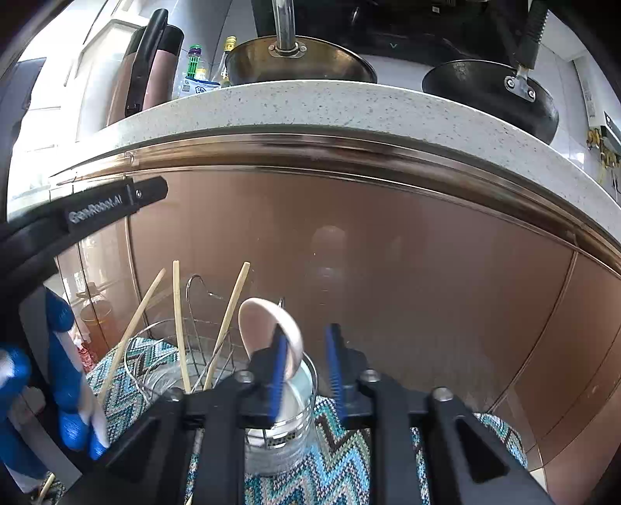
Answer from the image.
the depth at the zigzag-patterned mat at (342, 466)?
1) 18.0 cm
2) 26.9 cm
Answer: 1)
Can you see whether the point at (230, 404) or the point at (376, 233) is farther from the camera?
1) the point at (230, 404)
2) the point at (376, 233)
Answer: 2)
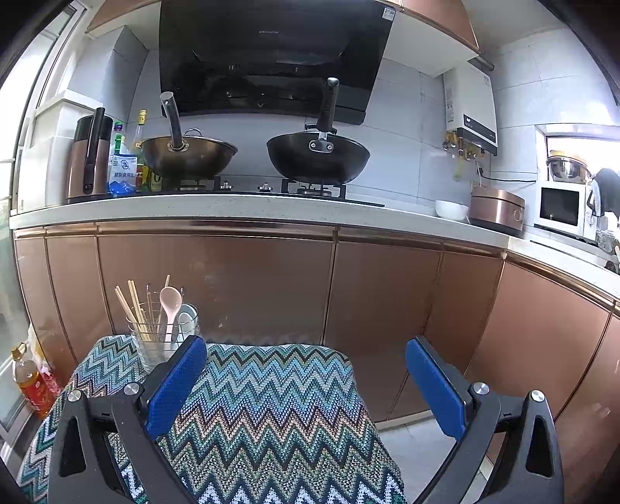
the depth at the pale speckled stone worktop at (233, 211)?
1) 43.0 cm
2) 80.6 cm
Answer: 1)
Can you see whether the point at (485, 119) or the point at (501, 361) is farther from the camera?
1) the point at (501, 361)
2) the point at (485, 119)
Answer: 2)
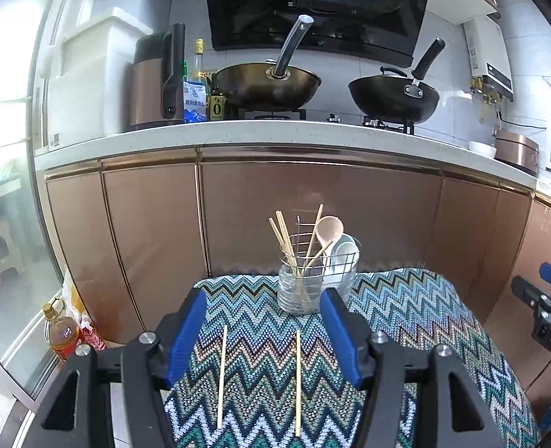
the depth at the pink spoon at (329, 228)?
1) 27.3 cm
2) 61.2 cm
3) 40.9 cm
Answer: 3)
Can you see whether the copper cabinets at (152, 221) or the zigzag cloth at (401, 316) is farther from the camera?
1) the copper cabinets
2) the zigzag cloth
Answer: 1)
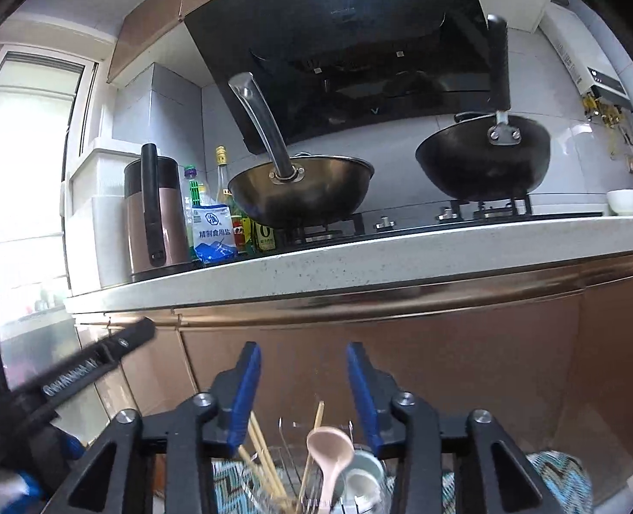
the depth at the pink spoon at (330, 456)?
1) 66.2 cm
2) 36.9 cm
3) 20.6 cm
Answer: 3)
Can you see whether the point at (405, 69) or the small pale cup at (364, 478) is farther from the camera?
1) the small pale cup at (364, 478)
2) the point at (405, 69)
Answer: 2)
